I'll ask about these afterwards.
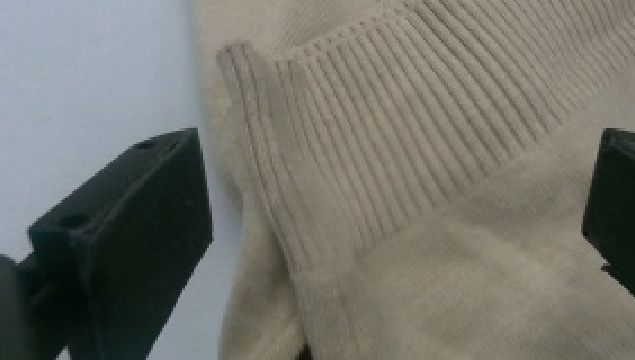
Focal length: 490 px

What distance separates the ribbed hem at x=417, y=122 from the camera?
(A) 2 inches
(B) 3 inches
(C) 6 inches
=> C
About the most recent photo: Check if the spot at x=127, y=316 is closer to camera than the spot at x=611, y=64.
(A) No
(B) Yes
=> B
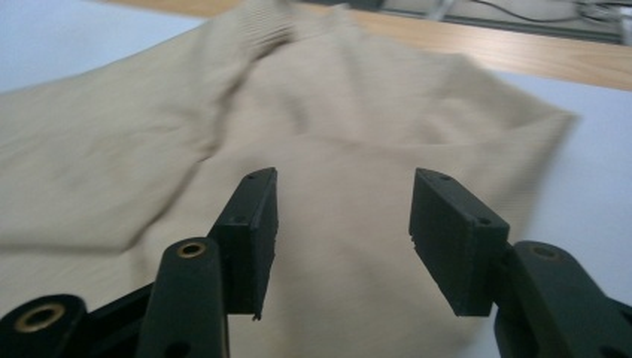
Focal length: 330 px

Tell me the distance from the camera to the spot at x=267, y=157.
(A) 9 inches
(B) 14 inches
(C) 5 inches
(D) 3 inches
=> A
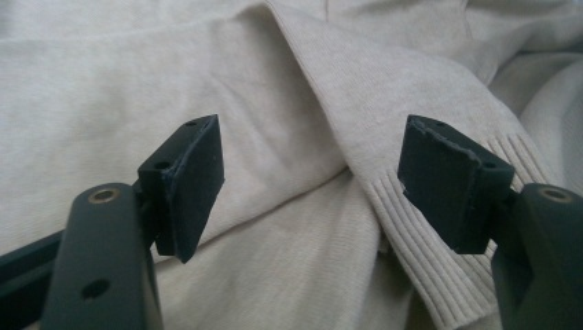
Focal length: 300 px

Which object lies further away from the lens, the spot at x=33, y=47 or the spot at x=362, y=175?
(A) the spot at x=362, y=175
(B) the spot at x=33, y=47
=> B
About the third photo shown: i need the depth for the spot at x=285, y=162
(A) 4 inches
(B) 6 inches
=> B
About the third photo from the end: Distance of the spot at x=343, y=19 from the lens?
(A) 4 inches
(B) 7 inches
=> B
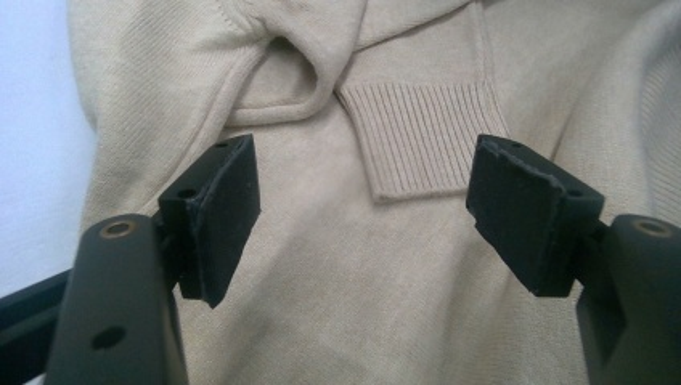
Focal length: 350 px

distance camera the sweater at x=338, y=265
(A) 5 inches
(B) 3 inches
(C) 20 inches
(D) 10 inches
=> A
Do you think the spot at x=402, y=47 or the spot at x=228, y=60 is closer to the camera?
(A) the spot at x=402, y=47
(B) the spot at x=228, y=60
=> B
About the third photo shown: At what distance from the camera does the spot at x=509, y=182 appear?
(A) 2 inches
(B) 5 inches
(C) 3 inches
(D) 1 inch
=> C
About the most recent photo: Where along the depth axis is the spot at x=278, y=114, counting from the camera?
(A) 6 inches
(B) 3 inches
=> A
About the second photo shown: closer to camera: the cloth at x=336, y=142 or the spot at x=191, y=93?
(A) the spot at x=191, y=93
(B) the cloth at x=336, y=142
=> B
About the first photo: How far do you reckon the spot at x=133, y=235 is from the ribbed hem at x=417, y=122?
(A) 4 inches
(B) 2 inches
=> A
